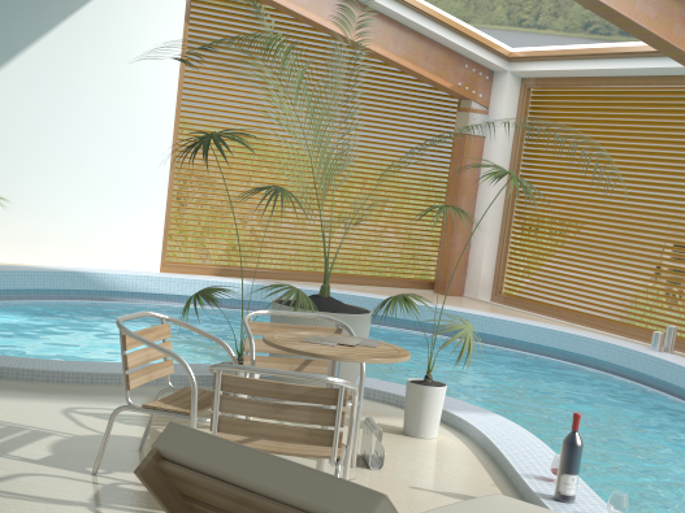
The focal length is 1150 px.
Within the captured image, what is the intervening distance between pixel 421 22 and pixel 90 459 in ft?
33.2

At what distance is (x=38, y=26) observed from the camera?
13.0 meters

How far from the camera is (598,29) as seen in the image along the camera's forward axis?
20.2m

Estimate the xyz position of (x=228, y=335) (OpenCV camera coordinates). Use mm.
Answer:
(-1155, 802, 11603)

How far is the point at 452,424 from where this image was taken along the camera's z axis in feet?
24.0

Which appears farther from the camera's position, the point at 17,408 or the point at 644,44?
the point at 644,44

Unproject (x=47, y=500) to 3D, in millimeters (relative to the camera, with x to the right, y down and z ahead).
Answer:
(-1256, 1039, 4842)

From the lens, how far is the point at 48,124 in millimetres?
13207

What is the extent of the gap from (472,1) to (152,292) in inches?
392

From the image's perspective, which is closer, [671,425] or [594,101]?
[671,425]

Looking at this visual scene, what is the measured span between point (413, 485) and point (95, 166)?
8.66m

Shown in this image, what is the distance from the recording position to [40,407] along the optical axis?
6.51 meters

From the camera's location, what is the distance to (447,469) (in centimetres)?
620

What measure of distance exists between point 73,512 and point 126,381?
0.73m

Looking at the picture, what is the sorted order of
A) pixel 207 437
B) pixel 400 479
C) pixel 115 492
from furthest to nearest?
pixel 400 479, pixel 115 492, pixel 207 437

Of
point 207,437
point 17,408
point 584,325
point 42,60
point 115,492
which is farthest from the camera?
point 584,325

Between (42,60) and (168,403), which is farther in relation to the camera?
(42,60)

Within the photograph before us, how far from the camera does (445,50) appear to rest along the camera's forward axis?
50.0 feet

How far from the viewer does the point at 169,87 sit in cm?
1384

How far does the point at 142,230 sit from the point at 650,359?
6133 mm

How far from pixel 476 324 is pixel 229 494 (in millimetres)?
10746

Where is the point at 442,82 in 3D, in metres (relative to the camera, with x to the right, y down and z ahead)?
(1.31, -2.27, 15.28)

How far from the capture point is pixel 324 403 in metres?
4.58
